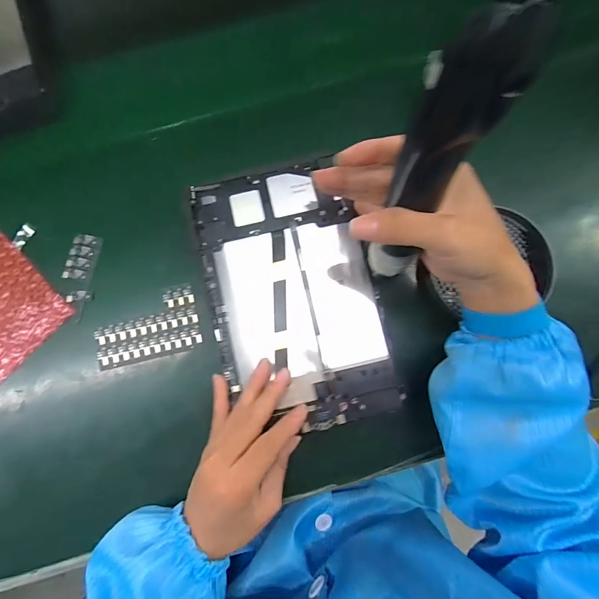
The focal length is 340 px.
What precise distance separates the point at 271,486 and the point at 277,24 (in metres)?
0.463

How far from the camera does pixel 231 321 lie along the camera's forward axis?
0.308 metres

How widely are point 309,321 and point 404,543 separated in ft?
0.742

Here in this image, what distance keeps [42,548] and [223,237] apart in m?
0.323

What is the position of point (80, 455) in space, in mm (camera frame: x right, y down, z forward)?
(-204, 145, 316)

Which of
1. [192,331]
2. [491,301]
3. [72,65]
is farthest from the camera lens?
[72,65]

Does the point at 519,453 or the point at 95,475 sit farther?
the point at 95,475

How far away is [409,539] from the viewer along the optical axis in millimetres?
320

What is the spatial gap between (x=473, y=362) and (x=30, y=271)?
15.91 inches

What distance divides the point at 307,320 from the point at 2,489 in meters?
0.319

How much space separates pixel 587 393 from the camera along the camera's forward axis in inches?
9.47

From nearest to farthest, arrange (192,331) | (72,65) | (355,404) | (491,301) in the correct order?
(491,301) → (355,404) → (192,331) → (72,65)

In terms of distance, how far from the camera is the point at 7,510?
1.014ft

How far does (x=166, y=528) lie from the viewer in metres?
0.262

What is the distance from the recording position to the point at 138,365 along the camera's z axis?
1.062 ft

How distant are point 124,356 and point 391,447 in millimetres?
319

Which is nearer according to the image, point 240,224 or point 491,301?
point 491,301

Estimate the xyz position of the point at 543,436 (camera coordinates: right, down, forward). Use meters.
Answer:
(0.179, 0.101, 0.249)

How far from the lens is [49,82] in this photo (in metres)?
0.348

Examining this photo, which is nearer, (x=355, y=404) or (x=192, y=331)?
(x=355, y=404)

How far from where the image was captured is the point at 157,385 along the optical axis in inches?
12.70

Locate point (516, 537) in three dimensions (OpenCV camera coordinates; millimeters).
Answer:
(163, 179, 255)

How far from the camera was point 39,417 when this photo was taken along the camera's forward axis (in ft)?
1.041
